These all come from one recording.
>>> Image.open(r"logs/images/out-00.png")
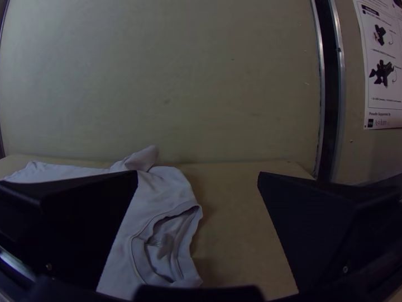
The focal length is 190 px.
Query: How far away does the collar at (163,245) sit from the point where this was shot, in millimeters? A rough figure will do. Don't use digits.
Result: two hundred twenty-seven millimetres
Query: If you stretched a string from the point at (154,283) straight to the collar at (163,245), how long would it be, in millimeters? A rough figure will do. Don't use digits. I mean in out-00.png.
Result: fifty-seven millimetres
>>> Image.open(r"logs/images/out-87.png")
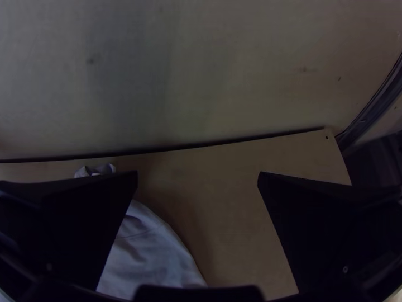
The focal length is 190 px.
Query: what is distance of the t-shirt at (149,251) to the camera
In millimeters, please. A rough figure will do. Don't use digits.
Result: two hundred forty-eight millimetres
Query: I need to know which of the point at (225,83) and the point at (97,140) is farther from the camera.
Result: the point at (97,140)
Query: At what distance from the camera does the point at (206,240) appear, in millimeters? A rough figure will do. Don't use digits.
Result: two hundred fifty-nine millimetres
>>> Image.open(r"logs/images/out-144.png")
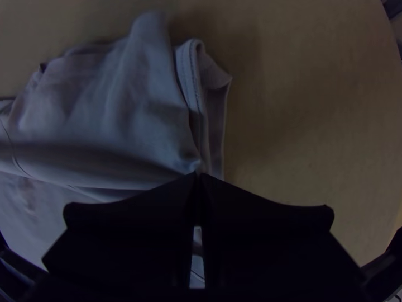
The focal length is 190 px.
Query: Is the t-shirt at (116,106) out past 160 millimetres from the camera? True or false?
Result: false
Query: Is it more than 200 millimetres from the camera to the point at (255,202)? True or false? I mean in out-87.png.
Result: true
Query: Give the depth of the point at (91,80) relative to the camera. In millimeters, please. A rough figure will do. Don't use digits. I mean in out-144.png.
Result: one hundred twenty-four millimetres
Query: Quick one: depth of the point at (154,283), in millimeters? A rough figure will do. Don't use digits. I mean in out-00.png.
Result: one hundred seventy-eight millimetres
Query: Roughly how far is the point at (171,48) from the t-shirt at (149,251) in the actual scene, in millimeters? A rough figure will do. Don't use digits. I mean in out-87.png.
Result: two hundred sixty-seven millimetres
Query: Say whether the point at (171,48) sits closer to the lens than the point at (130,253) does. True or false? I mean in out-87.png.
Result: true
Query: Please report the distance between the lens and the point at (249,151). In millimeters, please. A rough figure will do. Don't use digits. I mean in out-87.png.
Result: three hundred eighteen millimetres
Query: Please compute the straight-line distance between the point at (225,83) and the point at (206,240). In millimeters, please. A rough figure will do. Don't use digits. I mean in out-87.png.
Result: two hundred sixteen millimetres
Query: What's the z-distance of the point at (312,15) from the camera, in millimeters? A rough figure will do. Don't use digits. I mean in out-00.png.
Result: four hundred thirty-eight millimetres
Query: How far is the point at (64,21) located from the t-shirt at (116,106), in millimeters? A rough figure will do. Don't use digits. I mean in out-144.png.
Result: one hundred forty millimetres
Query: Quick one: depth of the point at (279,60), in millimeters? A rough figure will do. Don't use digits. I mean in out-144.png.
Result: one hundred forty-two millimetres
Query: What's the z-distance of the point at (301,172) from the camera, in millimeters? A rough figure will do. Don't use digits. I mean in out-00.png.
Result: four hundred sixty-seven millimetres
